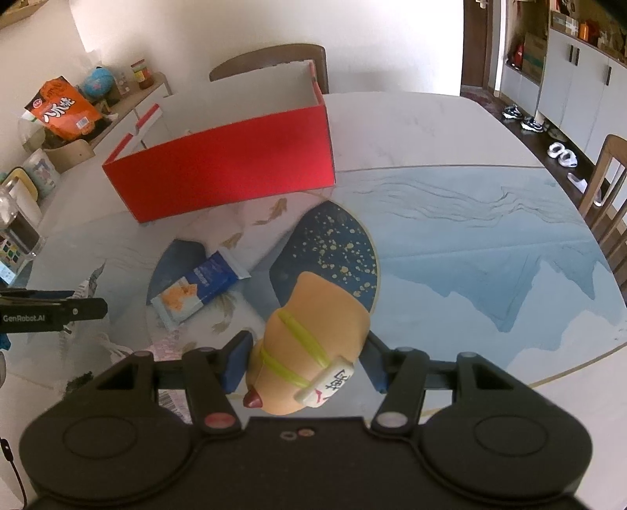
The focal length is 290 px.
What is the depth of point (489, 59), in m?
1.909
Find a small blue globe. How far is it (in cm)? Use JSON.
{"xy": [101, 80], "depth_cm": 79.9}
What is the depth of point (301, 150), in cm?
29.3
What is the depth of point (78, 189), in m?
0.503
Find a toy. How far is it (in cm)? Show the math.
Position in the image: (305, 355)
Opposite edges: (265, 332), (350, 376)
Size in pixels = √((350 − 265)² + (376 − 332)²) = 96 px
Physical size ≈ 3.8 cm
Depth = focal length × physical size ÷ size in pixels = 290 × 3.8 ÷ 96 = 11.5 cm
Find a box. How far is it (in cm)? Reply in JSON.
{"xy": [249, 135], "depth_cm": 27.2}
